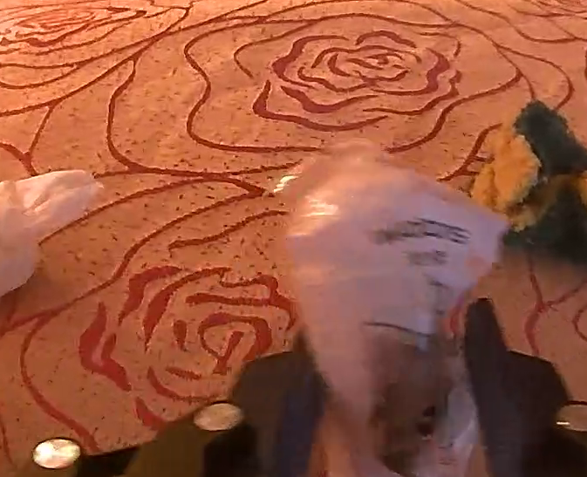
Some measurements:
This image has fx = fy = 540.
1. Which sits further from the lens, the surface at (x=13, y=60) or the surface at (x=270, y=312)?
The surface at (x=13, y=60), by depth.
2. Tell me how far into the scene the surface at (x=48, y=66) sits, measured from the camera. (in centimetres)
Around 20 centimeters.
3. I need the depth offset of the surface at (x=149, y=85) relative to the surface at (x=136, y=422), please. (in centimetres)
Roughly 7 centimeters.
4. Guess how far the surface at (x=450, y=27) is from the lens. (in centimetres)
I'd say 22 centimeters.
5. Distance of the surface at (x=45, y=352) from the lens in centimetres?
That's 14 centimeters.
6. Between the surface at (x=13, y=60) and the surface at (x=149, y=85), how far is it in centimetres?
The distance is about 7 centimeters.
